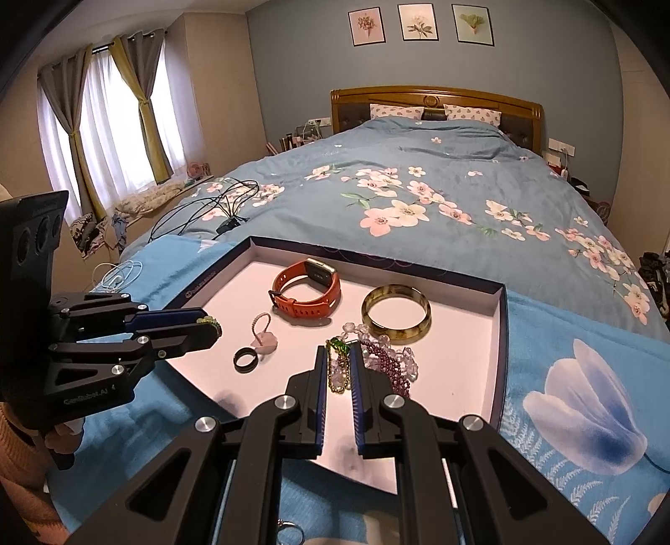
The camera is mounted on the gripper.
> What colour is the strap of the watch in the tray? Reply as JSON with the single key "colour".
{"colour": "orange-red"}
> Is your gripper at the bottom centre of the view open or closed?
Nearly closed, with a narrow gap.
> Estimate the distance from the camera to point [288, 161]. I need it in mm.
1137mm
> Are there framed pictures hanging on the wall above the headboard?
Yes, there are framed pictures on the wall above the headboard.
> Which of the pink charm at [266, 336] or point [362, 389] is the shorter distance from the camera?
Point [362, 389]
